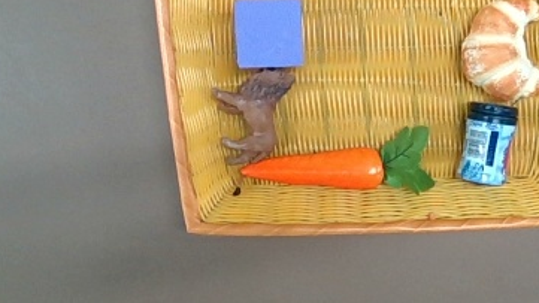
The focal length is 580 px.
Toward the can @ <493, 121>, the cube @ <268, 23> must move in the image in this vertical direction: down.
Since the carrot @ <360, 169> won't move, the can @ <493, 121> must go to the left in the image to meet it.
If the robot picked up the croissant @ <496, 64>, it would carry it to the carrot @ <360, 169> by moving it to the left in the frame.
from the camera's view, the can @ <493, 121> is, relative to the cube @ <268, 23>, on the right.
